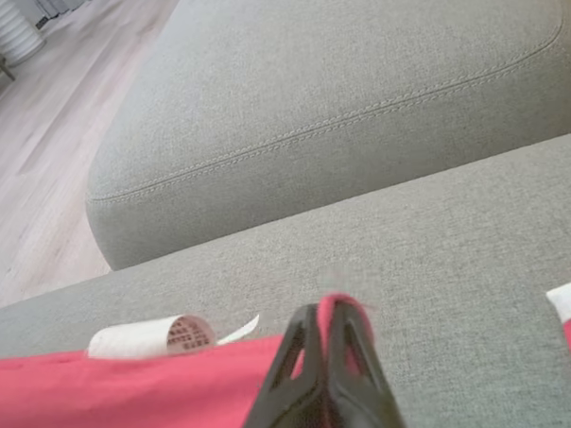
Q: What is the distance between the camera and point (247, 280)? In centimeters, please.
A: 27.0 cm
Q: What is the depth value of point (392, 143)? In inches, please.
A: 16.2 in
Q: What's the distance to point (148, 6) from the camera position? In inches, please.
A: 101.1 in
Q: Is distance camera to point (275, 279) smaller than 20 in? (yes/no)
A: yes
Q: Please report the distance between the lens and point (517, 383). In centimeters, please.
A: 15.6 cm
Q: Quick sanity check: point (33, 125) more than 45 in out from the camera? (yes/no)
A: yes
